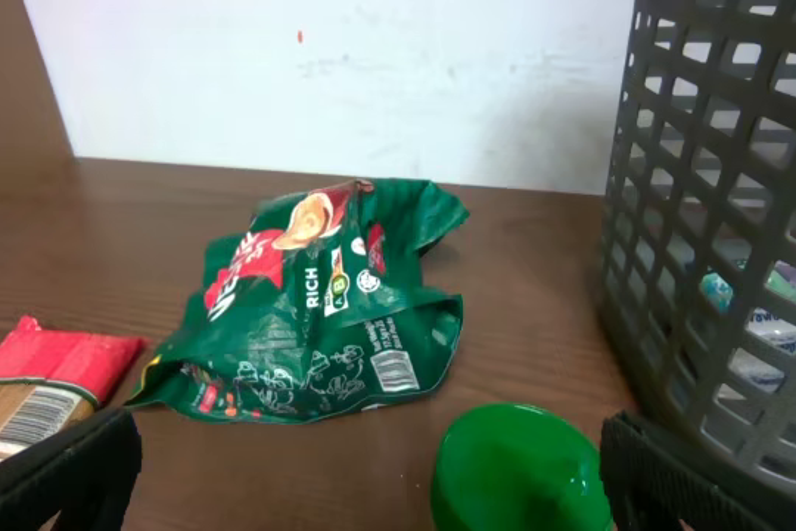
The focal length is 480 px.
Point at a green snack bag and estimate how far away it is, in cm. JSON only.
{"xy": [314, 338], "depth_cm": 27.2}
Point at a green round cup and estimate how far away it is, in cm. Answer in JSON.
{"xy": [518, 481], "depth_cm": 18.0}
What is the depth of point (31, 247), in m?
0.482
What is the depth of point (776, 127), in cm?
18.5
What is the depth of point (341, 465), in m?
0.276
